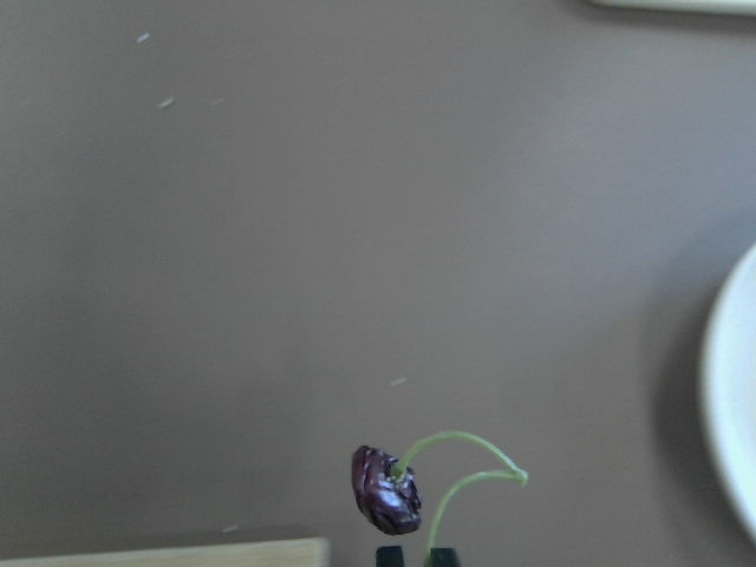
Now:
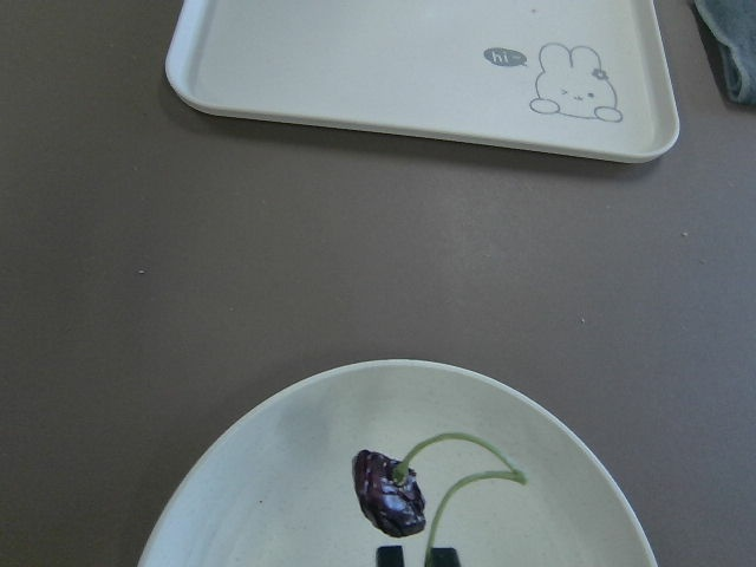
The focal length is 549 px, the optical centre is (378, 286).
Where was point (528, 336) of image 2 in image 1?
out of view
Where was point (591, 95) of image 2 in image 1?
out of view
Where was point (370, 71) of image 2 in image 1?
out of view
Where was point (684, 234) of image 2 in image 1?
out of view
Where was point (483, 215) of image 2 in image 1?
out of view
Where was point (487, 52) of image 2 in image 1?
out of view
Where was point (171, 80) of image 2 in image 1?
out of view
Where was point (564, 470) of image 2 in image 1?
out of view
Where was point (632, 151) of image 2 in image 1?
out of view
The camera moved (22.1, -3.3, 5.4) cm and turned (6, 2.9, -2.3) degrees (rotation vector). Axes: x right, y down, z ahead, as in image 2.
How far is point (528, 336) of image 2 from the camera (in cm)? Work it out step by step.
Same point in image 1: out of view, so can't triangulate
Estimated depth ≈ 28.1 cm
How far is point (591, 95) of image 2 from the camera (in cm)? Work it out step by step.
Same point in image 1: out of view, so can't triangulate
Estimated depth ≈ 35.1 cm
